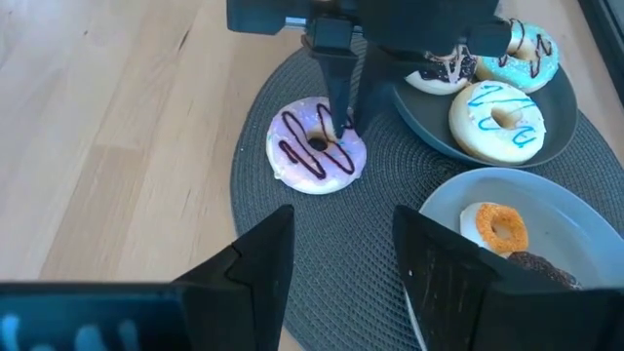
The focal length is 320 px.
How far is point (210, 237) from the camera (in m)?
0.232
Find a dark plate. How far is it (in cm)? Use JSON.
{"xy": [423, 107], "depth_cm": 29.9}
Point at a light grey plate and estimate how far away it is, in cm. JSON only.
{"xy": [575, 239], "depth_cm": 26.1}
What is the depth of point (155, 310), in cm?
3.5
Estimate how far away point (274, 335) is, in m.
0.084
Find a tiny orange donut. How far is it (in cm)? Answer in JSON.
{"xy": [501, 227], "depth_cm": 24.0}
